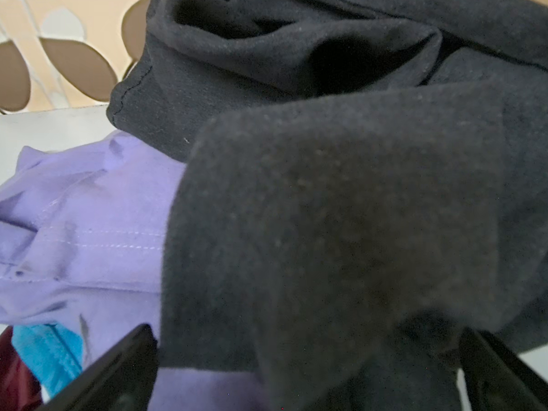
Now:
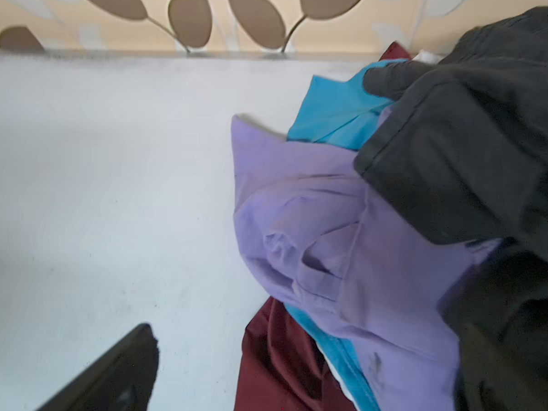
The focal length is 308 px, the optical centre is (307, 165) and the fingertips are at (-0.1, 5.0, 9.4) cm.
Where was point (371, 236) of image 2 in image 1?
[108, 175]
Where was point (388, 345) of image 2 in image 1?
[96, 293]
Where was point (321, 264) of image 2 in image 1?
[24, 219]
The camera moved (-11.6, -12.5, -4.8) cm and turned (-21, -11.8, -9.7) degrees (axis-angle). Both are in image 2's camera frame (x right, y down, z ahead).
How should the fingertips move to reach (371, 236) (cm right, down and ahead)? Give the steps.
Same point in image 1: (108, 175)
Lens distortion: small
Corrected for the turn = (108, 175) rotated by (21, 11.8, 9.7) degrees = (188, 35)
Disparity in y = 35 - 236 = -201 px
Pixels from centre = 35 - 165 = -130 px
Depth = (focal length × move down - pixels from centre × move ahead) / disparity = (308 × (-12.5) - (-130) × (-4.8)) / (-201) = (-3850 - 624) / (-201) = -4474 / (-201) = 22.3 cm
Right of the camera ≈ 4.6 cm
Down from the camera ≈ 4.8 cm
From the fingertips = (right, down, depth) - fingertips = (4.6, 4.8, 22.3) - (-0.1, 5.0, 9.4) = (4.7, -0.2, 12.9) cm
Is that point where the fingertips would close? no
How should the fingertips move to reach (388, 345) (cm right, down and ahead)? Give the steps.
Same point in image 1: (96, 293)
Lens distortion: small
Corrected for the turn = (96, 293) rotated by (21, 11.8, 9.7) degrees = (181, 141)
Disparity in x = 181 - 388 = -207 px
Pixels from centre = 181 - 307 = -126 px
Depth = (focal length × move right - pixels from centre × move ahead) / disparity = (308 × (-11.6) - (-126) × (-4.8)) / (-207) = (-3572.8 - 604.8) / (-207) = -4177.6 / (-207) = 20.2 cm
Right of the camera ≈ 5.3 cm
Down from the camera ≈ 11.1 cm
From the fingertips = (right, down, depth) - fingertips = (5.3, 11.1, 20.2) - (-0.1, 5.0, 9.4) = (5.4, 6.1, 10.8) cm
Is that point where the fingertips would close? no
